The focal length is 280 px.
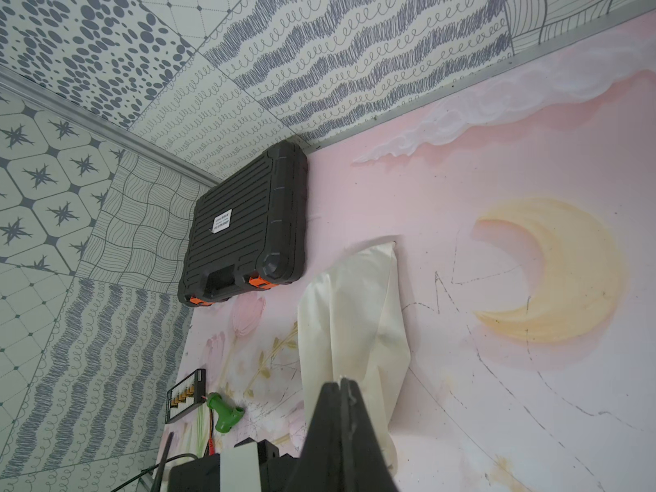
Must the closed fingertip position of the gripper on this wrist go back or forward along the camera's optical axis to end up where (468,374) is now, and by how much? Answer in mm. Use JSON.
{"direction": "forward", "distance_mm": 212}

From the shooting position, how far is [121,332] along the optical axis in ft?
2.28

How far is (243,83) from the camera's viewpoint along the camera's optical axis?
0.51m

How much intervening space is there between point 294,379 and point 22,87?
2.580 ft

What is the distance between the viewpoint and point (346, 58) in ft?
1.42

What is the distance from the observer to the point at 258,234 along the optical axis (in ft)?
1.72

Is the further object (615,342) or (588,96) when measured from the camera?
(588,96)

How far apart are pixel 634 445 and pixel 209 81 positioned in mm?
711

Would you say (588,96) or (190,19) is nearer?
(588,96)

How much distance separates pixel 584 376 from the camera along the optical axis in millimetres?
248

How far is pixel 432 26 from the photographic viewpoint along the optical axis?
371mm

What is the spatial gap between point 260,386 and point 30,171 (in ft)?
2.11

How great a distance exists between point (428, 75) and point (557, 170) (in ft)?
0.81

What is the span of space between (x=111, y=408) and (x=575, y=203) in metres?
0.95

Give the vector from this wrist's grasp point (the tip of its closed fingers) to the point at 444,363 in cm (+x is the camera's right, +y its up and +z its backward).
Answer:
(13.6, -8.1, -23.1)

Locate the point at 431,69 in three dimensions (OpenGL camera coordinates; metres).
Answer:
(0.166, 0.264, -0.431)

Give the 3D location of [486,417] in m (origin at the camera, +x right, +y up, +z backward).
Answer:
(0.167, -0.167, -0.287)

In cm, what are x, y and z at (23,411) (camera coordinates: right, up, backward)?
(-59.5, -30.3, -56.5)

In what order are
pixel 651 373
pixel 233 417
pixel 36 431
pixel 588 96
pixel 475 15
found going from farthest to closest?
1. pixel 36 431
2. pixel 233 417
3. pixel 475 15
4. pixel 588 96
5. pixel 651 373

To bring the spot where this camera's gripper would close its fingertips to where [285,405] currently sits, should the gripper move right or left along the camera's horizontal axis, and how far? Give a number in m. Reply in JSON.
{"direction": "left", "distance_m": 0.074}

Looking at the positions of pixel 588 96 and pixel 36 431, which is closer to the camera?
pixel 588 96

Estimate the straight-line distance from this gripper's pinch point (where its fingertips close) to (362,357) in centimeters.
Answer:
27.2

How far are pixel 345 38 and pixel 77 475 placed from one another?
0.96m

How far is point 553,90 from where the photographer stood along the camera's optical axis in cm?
32.9

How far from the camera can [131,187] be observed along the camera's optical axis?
73.7 cm

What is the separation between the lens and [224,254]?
58.6cm

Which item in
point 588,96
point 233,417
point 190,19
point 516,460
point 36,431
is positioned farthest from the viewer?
point 36,431
